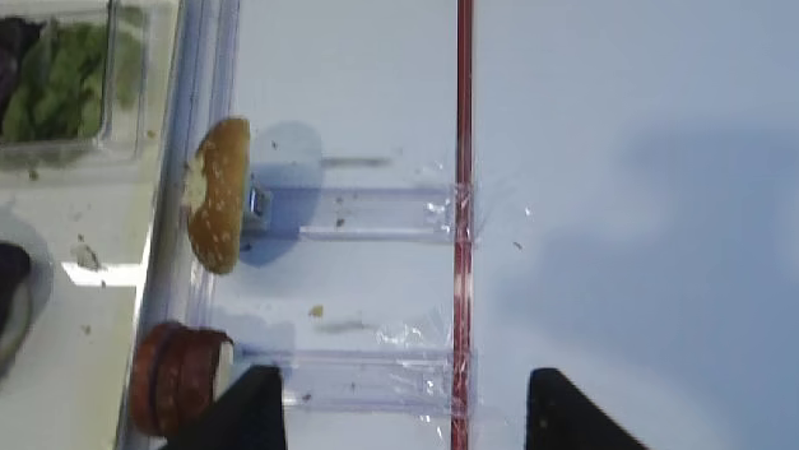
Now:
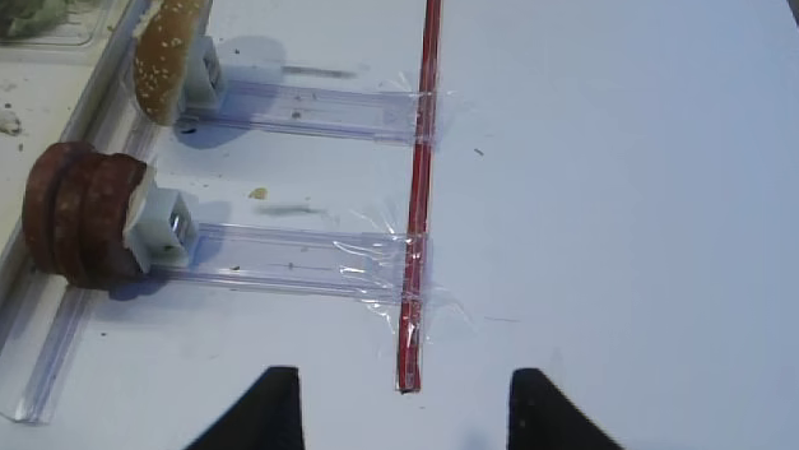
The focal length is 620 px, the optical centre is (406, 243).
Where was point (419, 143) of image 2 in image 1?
[459, 242]
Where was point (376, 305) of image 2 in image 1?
[428, 419]
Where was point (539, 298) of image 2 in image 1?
hidden
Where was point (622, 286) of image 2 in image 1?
[649, 387]
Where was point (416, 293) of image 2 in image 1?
[463, 407]
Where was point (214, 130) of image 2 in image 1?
[267, 243]
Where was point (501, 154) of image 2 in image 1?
[537, 247]
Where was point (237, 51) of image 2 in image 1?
[275, 145]
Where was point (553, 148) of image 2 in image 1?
[588, 234]
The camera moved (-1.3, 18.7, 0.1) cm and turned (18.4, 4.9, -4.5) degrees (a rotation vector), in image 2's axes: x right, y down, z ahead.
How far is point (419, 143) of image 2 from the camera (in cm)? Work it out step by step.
In image 1: (459, 242)
Lens distortion: small
With the camera's turn undone = (459, 242) rotated by (-18.4, -4.9, 4.5) degrees = (399, 450)
Shift in y = 450 - 143 = 307 px
Pixels from centre = 450 - 243 = 207 px
Depth = (focal length * move down - pixels from centre * move ahead) / shift = (620 * 18.7 - 207 * 0.1) / 307 = (11594 - 20.7) / 307 = 11573.3 / 307 = 37.7 cm
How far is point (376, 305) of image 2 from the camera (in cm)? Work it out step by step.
In image 1: (428, 419)
Lens distortion: small
With the camera's turn undone = (428, 419) rotated by (-18.4, -4.9, 4.5) degrees = (349, 665)
Shift in y = 665 - 305 = 360 px
Pixels from centre = 665 - 243 = 422 px
Depth = (focal length * move down - pixels from centre * move ahead) / shift = (620 * 18.7 - 422 * 0.1) / 360 = (11594 - 42.2) / 360 = 11551.8 / 360 = 32.1 cm
